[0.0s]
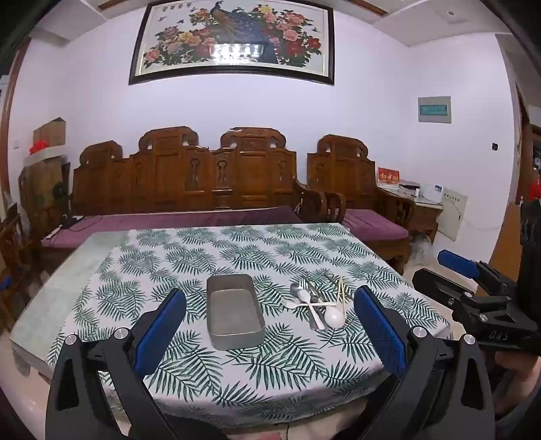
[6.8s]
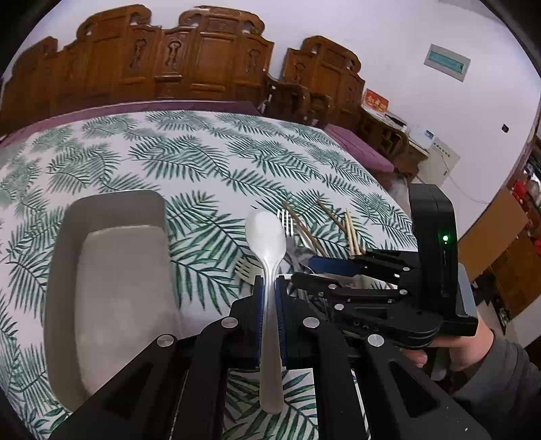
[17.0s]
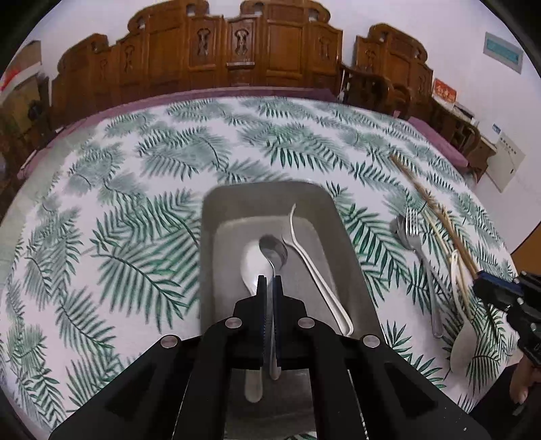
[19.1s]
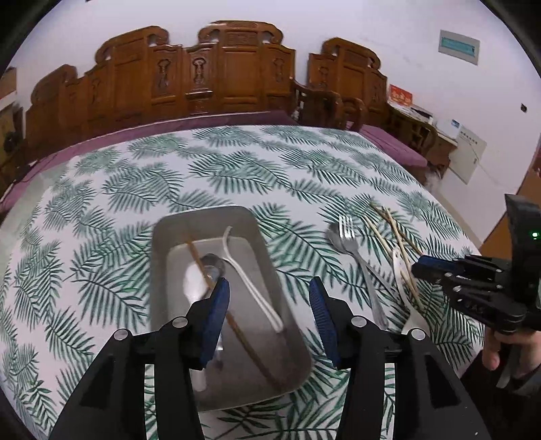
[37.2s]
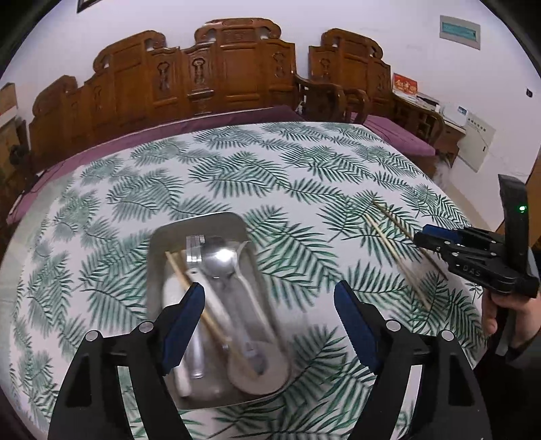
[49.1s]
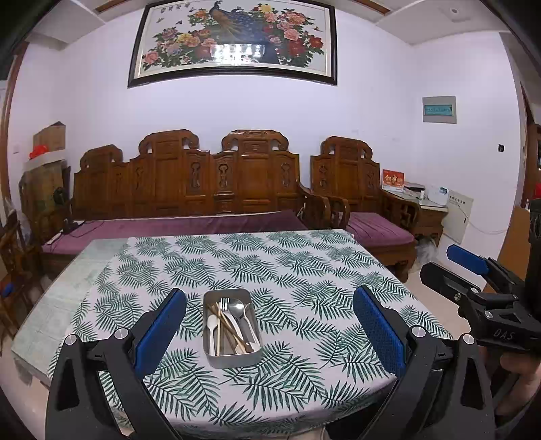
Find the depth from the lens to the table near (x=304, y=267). about 737mm
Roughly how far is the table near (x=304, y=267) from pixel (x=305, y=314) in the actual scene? about 231mm
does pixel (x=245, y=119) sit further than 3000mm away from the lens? no
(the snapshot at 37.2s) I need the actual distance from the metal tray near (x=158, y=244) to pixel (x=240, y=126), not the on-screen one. about 510mm
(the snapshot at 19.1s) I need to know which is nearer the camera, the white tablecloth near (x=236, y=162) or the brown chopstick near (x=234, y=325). the brown chopstick
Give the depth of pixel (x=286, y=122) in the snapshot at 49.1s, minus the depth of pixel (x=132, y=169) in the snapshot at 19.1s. 1127mm
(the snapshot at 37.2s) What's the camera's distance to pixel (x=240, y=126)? about 604mm
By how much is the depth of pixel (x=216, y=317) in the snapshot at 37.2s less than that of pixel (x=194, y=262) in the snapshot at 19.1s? 46mm
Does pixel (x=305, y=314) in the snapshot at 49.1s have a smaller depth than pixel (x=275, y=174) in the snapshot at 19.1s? no
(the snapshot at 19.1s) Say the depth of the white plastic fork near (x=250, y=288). about 230mm
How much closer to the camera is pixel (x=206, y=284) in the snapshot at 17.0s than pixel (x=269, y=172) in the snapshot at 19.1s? 261mm
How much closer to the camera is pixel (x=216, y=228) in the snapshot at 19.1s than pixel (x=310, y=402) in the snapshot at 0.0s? 56mm
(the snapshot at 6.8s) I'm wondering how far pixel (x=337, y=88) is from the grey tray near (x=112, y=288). about 1674mm
